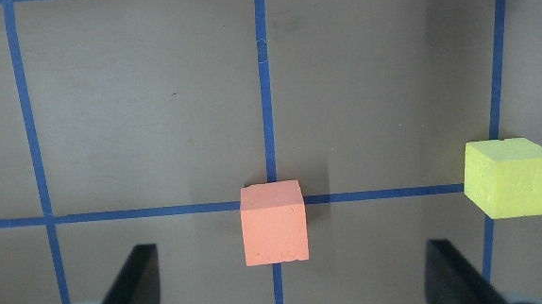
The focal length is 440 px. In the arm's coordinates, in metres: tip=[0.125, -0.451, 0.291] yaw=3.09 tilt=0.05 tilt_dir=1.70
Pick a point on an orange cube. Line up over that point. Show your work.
Orange cube: pixel (272, 207)
Spot straight below the gripper: (266, 104)
Offset right in the image ≈ 0.002 m
Offset up in the image ≈ -0.088 m
Image right, in the arm's axes = (cos(yaw), sin(yaw)) = (cos(3.09), sin(3.09)) = (-0.999, 0.052)
Image up, in the arm's axes = (-sin(yaw), cos(yaw)) = (-0.052, -0.999)
Move = offset right × image right + offset up × image up = 0.002 × (-0.999, 0.052) + (-0.088) × (-0.052, -0.999) = (0.003, 0.088) m
Target = tip + move = (0.125, -0.451) + (0.003, 0.088) = (0.128, -0.363) m
Distance to move = √(0.003² + 0.088²) = 0.088 m
Lined up before moving (within 0.02 m)? 0.088 ≥ 0.02, so no
